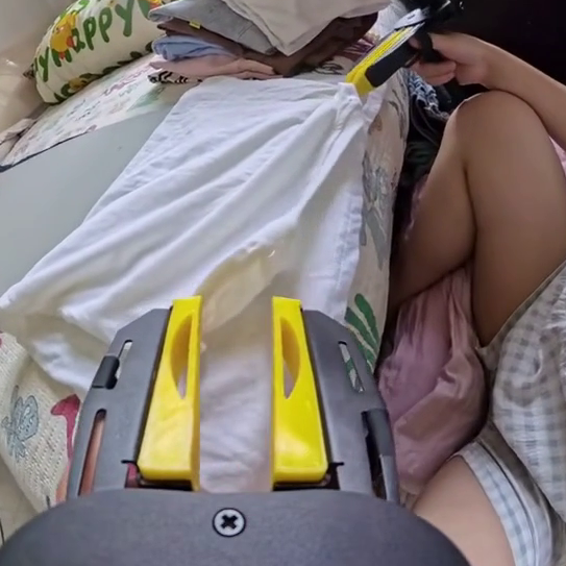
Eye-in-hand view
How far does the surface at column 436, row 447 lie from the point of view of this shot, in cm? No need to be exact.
Approximately 40 centimeters
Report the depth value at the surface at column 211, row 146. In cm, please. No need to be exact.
Approximately 35 centimeters
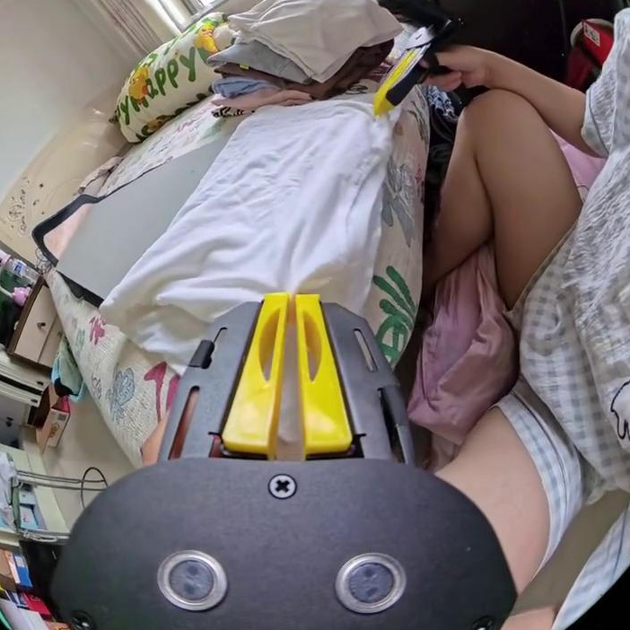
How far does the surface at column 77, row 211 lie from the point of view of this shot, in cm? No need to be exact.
Approximately 106 centimeters
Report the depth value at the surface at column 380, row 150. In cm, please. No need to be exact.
Approximately 29 centimeters
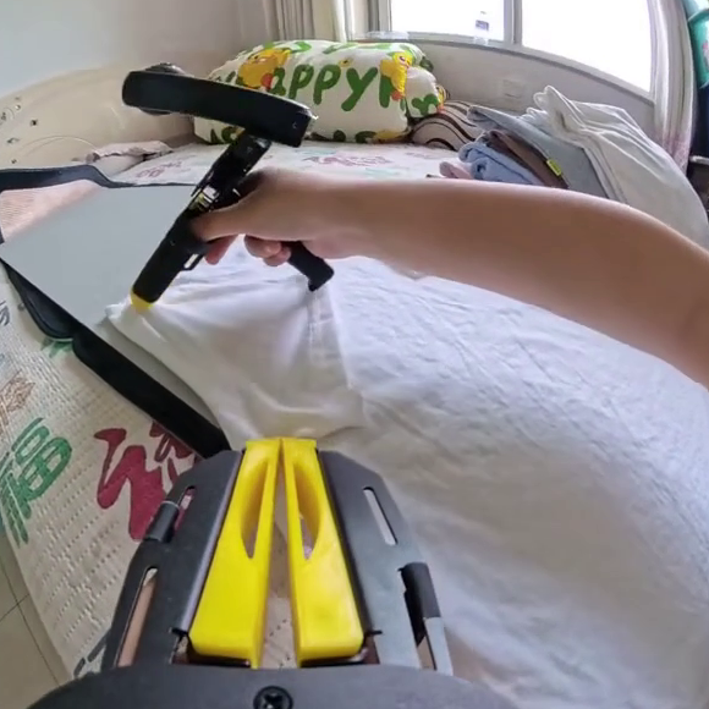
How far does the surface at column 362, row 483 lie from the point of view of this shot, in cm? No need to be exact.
Approximately 10 centimeters
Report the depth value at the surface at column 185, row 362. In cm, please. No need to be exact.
Approximately 26 centimeters
